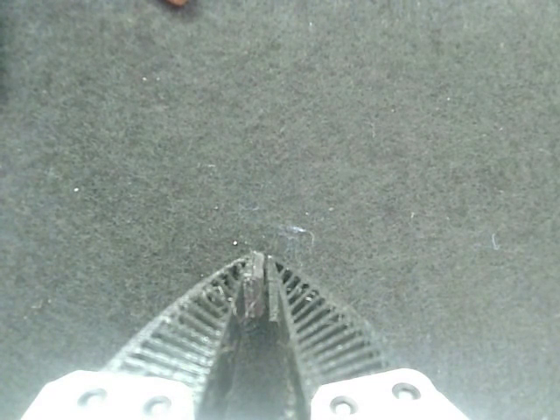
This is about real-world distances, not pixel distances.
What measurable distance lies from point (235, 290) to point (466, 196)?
0.081 metres

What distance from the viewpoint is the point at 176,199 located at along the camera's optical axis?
0.449ft

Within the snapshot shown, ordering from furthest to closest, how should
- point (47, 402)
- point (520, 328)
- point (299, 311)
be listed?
point (520, 328)
point (299, 311)
point (47, 402)

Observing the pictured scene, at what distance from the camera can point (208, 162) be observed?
0.451 ft

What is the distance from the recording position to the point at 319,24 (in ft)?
0.449

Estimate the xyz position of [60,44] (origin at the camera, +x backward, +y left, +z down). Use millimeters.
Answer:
(-142, 77, -58)

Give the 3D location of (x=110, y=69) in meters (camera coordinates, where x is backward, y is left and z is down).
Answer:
(-0.141, 0.058, -0.048)

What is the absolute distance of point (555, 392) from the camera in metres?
0.126

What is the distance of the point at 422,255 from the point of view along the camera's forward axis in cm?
13.1

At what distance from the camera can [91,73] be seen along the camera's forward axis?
14.1 centimetres

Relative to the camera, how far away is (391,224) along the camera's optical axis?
132 millimetres

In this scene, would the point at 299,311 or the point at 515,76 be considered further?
the point at 515,76

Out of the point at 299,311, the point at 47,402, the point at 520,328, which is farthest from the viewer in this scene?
the point at 520,328

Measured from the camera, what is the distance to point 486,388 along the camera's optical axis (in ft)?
0.419

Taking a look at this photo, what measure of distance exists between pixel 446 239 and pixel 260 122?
73 millimetres

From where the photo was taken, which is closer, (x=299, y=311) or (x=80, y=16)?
(x=299, y=311)

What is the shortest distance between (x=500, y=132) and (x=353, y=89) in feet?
0.164

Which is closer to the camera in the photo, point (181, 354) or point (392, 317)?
point (181, 354)

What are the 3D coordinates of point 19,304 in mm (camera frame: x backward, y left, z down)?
(-138, 89, 34)

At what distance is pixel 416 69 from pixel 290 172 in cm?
5.4

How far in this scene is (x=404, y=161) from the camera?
13.3 centimetres

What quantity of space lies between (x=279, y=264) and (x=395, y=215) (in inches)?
1.70
